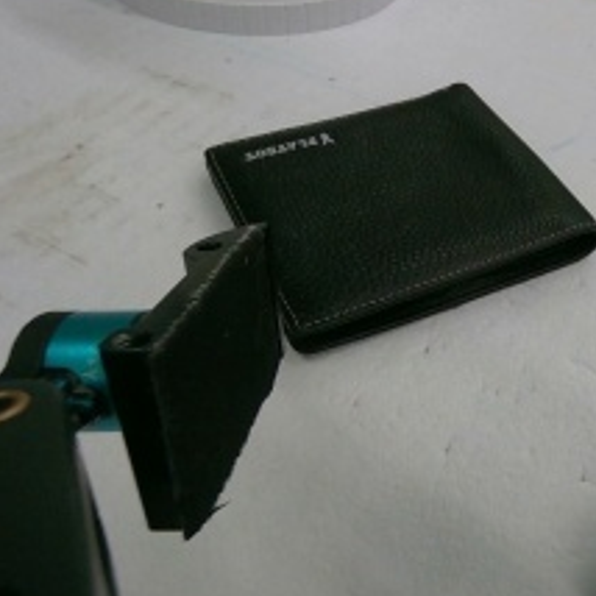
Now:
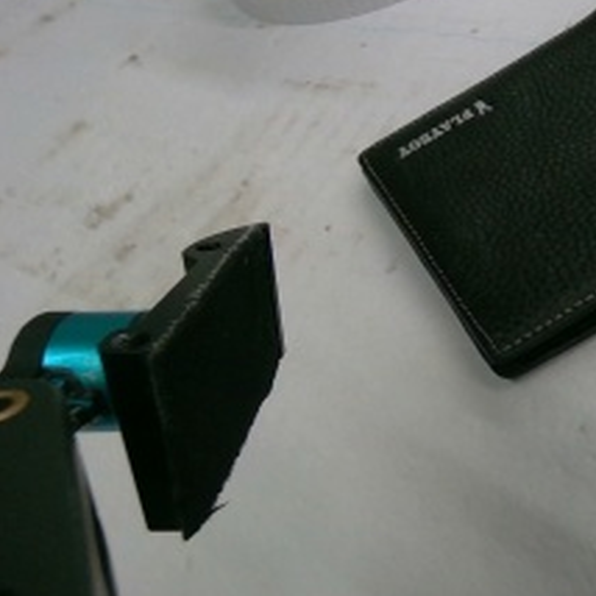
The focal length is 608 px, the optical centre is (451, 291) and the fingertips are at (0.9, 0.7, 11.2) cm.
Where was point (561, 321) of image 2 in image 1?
[356, 312]
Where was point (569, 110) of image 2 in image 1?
[396, 159]
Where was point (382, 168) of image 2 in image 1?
[227, 165]
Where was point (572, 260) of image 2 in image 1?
[374, 269]
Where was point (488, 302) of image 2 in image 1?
[300, 288]
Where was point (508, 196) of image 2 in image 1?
[333, 211]
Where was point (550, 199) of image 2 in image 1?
[366, 221]
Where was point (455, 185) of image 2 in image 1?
[290, 193]
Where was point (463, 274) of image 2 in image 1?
[283, 262]
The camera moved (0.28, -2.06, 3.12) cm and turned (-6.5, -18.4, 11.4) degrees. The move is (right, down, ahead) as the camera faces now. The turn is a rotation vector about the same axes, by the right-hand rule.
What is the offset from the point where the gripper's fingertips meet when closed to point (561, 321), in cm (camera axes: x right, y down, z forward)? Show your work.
Match in image 1: (356, 312)
Lens distortion: small
With the camera's turn undone = (356, 312) rotated by (6.5, 18.4, -11.4) degrees = (551, 242)
Shift in y = 242 - 321 = -79 px
Pixels from centre = 242 - 291 = -49 px
Depth = (focal length · move down - pixels from centre · move ahead) / shift = (608 · (-2.06) - (-49) · 3.12) / (-79) = (-1252.48 - (-152.88)) / (-79) = -1099.6 / (-79) = 13.9 cm
Right of the camera = (x - centre x) · depth / focal length = (561 - 451) · 13.9 / 608 = 2.5 cm
Down from the camera = (y - centre y) · depth / focal length = (321 - 291) · 13.9 / 608 = 0.7 cm
From the fingertips = (right, down, depth) - fingertips = (2.5, 0.7, 13.9) - (0.9, 0.7, 11.2) = (1.6, 0.0, 2.7) cm
Between the fingers? no
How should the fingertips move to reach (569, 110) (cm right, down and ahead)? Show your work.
Match in image 1: (396, 159)
Lens distortion: small
With the camera's turn undone = (396, 159) rotated by (6.5, 18.4, -11.4) degrees = (560, 76)
Shift in y = 76 - 110 = -34 px
Pixels from centre = 76 - 291 = -215 px
Depth = (focal length · move down - pixels from centre · move ahead) / shift = (608 · (-2.06) - (-215) · 3.12) / (-34) = (-1252.48 - (-670.8)) / (-34) = -581.68 / (-34) = 17.1 cm
Right of the camera = (x - centre x) · depth / focal length = (569 - 451) · 17.1 / 608 = 3.3 cm
Down from the camera = (y - centre y) · depth / focal length = (110 - 291) · 17.1 / 608 = -5.1 cm
From the fingertips = (right, down, depth) - fingertips = (3.3, -5.1, 17.1) - (0.9, 0.7, 11.2) = (2.4, -5.8, 5.9) cm
Between the fingers? no
